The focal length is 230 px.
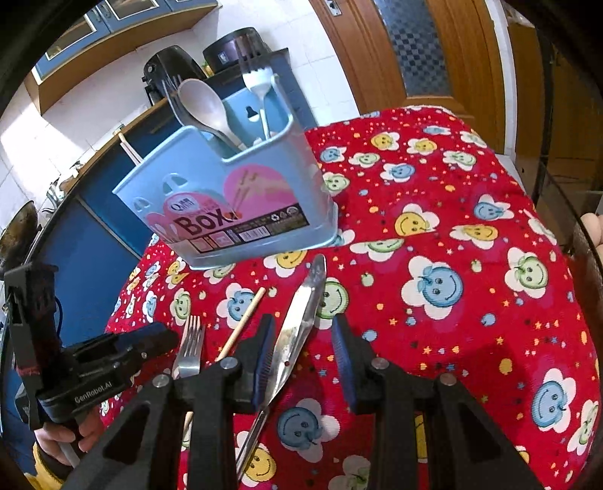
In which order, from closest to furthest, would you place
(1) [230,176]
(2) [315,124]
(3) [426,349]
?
(3) [426,349] → (1) [230,176] → (2) [315,124]

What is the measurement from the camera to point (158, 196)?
16.5cm

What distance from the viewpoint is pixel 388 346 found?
0.396ft

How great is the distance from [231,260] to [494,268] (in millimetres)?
228

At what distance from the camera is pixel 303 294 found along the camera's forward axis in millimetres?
158

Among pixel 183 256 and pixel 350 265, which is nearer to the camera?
pixel 350 265

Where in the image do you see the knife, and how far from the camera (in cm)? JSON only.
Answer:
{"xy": [302, 317], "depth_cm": 14.8}

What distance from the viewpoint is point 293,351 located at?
0.138 meters

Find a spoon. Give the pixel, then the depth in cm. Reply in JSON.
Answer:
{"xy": [202, 106], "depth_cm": 14.7}

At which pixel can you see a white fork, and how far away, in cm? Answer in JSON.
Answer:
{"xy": [258, 87], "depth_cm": 13.2}

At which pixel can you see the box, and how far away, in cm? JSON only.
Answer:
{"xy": [234, 204], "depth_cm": 16.8}

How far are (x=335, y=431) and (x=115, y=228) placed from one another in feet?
2.304

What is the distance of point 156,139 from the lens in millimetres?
542

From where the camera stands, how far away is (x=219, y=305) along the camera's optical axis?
19.2 centimetres

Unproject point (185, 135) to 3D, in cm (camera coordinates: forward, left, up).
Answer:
(12.0, 7.6, 8.2)

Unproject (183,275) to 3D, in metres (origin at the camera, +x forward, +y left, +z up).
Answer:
(0.245, 0.138, -0.016)

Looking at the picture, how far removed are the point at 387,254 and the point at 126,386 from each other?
20.4 cm

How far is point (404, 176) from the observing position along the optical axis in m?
0.211

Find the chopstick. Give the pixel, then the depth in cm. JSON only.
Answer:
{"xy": [245, 320], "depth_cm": 17.2}

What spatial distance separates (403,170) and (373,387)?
0.222 m

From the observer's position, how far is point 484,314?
0.333 ft
